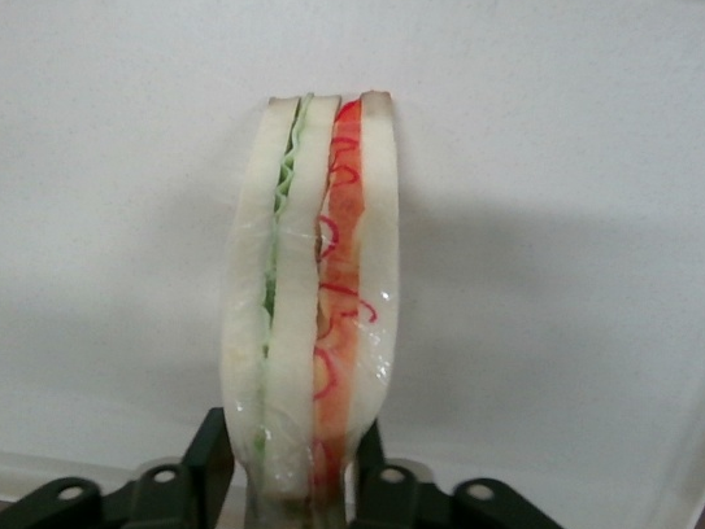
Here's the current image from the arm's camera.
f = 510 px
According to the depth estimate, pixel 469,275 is 21 cm from the camera.
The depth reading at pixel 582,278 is 21 cm.
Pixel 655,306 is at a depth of 21 cm.
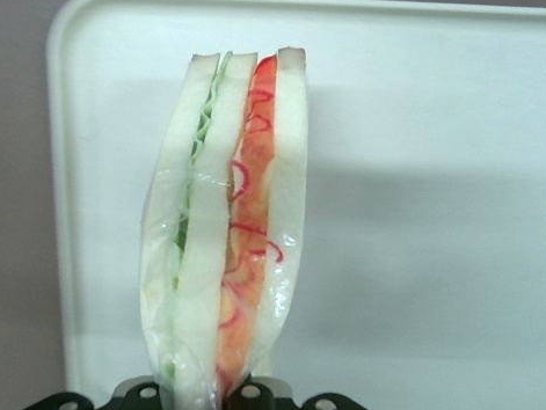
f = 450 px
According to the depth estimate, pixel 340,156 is 25 cm from the camera.
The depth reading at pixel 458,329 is 27 cm.
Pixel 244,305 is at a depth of 12 cm.
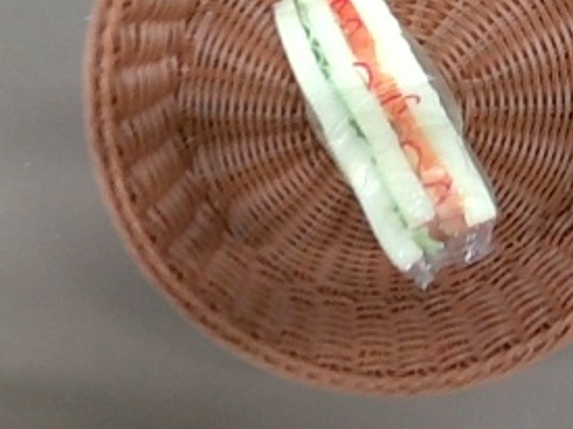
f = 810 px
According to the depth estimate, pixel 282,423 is 50 cm from the camera.
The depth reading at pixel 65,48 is 44 cm.
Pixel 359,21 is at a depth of 36 cm.
